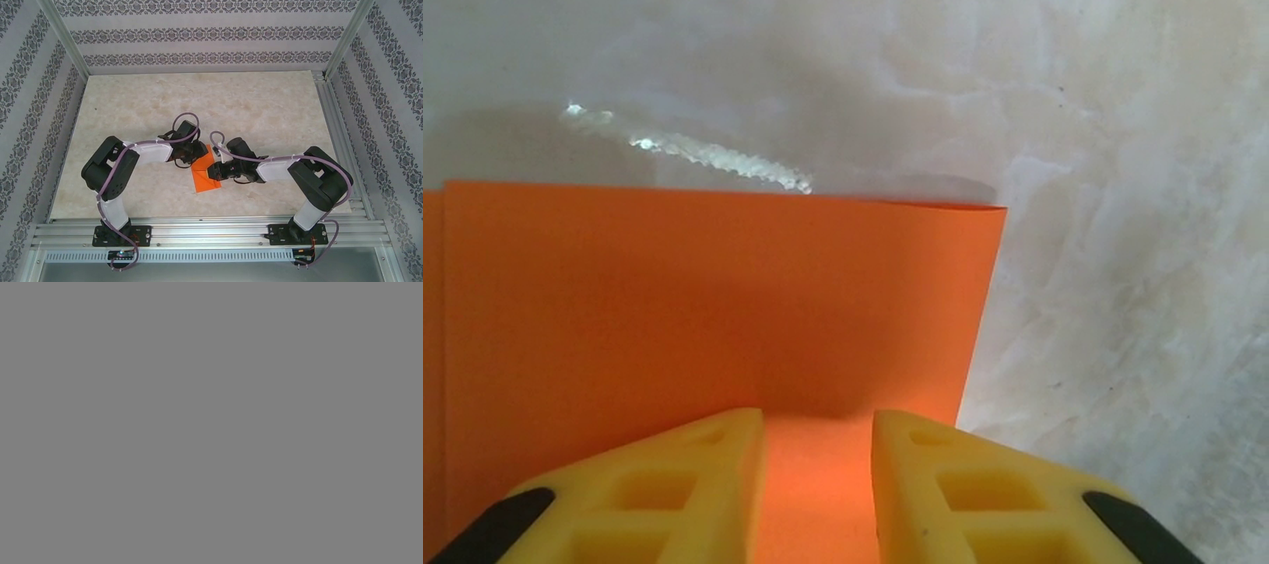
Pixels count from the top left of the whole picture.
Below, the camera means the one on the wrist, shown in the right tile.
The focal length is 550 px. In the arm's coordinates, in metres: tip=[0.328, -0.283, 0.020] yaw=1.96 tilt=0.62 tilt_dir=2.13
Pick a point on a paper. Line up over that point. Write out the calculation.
Paper: at (725, 298)
Spot straight below the gripper: (803, 420)
Error right in the image ~ -0.014 m
Error up in the image ~ 0.027 m
Image right, in the arm's axes = (cos(yaw), sin(yaw)) = (cos(1.96), sin(1.96)) = (-0.379, 0.925)
Image up, in the arm's axes = (-sin(yaw), cos(yaw)) = (-0.925, -0.379)
Move = error right * image right + error up * image up = -0.014 * (-0.379, 0.925) + 0.027 * (-0.925, -0.379) = (-0.020, -0.023) m
New position = tip + move = (0.328, -0.283) + (-0.020, -0.023) = (0.308, -0.306) m
Distance to move = sqrt((-0.020)**2 + (-0.023)**2) = 0.030 m
Lined up before the move (within 0.02 m)? 0.030 >= 0.02, so no
